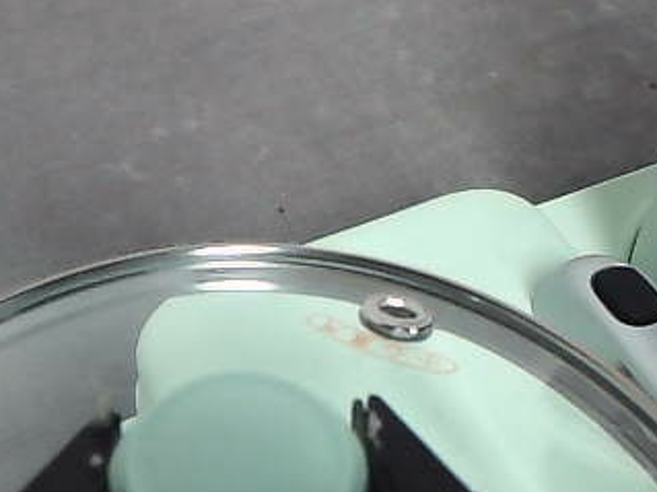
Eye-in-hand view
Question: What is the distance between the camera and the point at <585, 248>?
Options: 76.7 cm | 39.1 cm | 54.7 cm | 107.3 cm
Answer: 39.1 cm

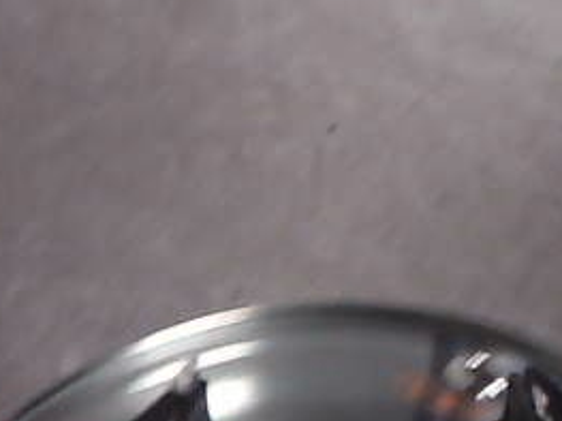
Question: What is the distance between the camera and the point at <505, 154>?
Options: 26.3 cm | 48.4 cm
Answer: 48.4 cm

